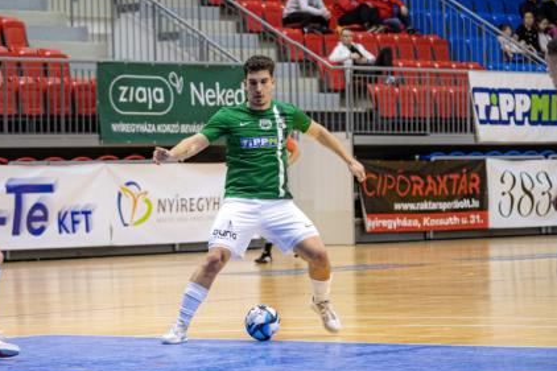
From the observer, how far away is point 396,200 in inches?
1165

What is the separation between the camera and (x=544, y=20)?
34.8 meters

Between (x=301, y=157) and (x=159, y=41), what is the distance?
327 centimetres

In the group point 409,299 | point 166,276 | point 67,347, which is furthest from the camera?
point 166,276

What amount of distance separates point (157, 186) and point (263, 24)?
4358 mm

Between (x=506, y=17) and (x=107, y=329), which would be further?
(x=506, y=17)

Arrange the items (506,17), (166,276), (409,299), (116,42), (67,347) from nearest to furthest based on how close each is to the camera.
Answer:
(67,347), (409,299), (166,276), (116,42), (506,17)

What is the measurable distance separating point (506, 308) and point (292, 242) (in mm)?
3138

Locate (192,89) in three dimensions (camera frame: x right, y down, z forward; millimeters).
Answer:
(-1456, -1623, 27007)

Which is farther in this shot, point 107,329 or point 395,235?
point 395,235

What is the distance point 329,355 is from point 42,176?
14.9 m

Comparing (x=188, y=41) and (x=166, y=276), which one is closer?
(x=166, y=276)

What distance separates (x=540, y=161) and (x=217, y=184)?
759 centimetres

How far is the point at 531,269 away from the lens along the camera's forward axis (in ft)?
66.5

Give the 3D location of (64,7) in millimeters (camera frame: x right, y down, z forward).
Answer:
(-3856, -3207, 28759)

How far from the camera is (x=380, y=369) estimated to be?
989 centimetres

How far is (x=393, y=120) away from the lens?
1163 inches

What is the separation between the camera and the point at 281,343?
11733 mm

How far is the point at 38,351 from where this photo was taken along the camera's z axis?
11465mm

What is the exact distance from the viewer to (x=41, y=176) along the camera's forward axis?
25023 millimetres

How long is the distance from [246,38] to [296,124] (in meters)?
17.5

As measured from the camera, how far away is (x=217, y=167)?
27.5 meters

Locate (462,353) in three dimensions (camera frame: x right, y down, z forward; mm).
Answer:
(1227, 1119, 10761)
